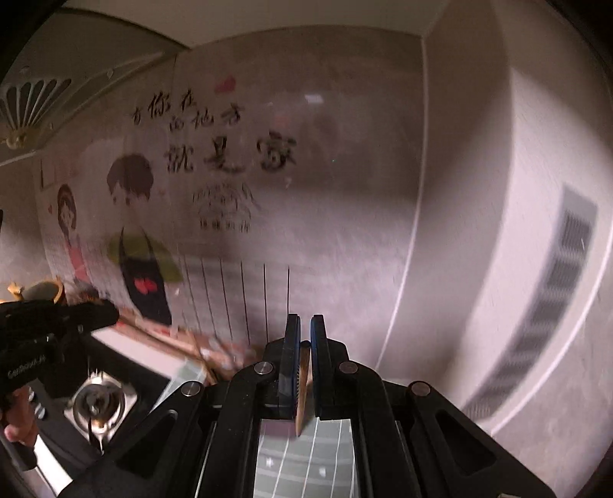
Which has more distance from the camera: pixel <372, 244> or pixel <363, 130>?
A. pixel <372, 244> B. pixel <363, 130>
A
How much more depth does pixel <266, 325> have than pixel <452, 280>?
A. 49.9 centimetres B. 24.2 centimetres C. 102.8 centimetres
B
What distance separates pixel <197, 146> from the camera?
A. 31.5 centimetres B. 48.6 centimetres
A
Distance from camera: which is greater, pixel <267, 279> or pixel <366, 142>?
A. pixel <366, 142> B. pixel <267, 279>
B
